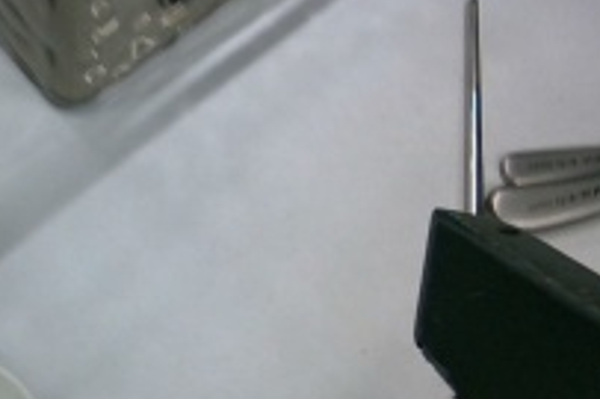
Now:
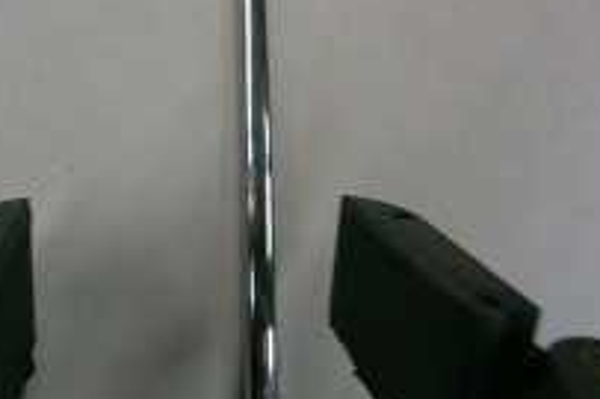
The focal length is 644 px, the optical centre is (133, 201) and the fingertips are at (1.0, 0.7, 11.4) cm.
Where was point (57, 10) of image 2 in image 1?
[363, 256]
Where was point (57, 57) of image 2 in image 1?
[361, 282]
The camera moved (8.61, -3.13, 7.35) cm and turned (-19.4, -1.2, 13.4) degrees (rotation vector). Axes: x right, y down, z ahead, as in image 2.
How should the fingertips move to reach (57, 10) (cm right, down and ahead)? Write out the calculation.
In image 1: (363, 256)
Lens distortion: small
Without the rotation = (363, 256) rotated by (19.4, 1.2, -13.4) degrees = (369, -25)
Parallax in x = 369 - 57 = 312 px
Pixels from centre = 369 - 133 = 236 px
Depth = (focal length * move right - pixels from centre * move ahead) / parallax = (644 * 8.61 - 236 * 7.35) / 312 = (5544.84 - 1734.6) / 312 = 3810.24 / 312 = 12.2 cm
Right of the camera = (x - centre x) * depth / focal length = (57 - 133) * 12.2 / 644 = -1.4 cm
Down from the camera = (y - centre y) * depth / focal length = (10 - 201) * 12.2 / 644 = -3.6 cm
From the fingertips = (right, down, depth) - fingertips = (-1.4, -3.6, 12.2) - (1.0, 0.7, 11.4) = (-2.4, -4.3, 0.8) cm
Between the fingers? no
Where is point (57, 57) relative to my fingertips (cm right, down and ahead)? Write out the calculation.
In image 1: (361, 282)
Lens distortion: small
Without the rotation = (361, 282) rotated by (19.4, 1.2, -13.4) degrees = (370, 3)
Parallax in x = 370 - 57 = 313 px
Pixels from centre = 370 - 133 = 237 px
Depth = (focal length * move right - pixels from centre * move ahead) / parallax = (644 * 8.61 - 237 * 7.35) / 313 = (5544.84 - 1741.95) / 313 = 3802.89 / 313 = 12.1 cm
Right of the camera = (x - centre x) * depth / focal length = (57 - 133) * 12.1 / 644 = -1.4 cm
Down from the camera = (y - centre y) * depth / focal length = (57 - 201) * 12.1 / 644 = -2.7 cm
From the fingertips = (right, down, depth) - fingertips = (-1.4, -2.7, 12.1) - (1.0, 0.7, 11.4) = (-2.4, -3.4, 0.7) cm
Between the fingers? no
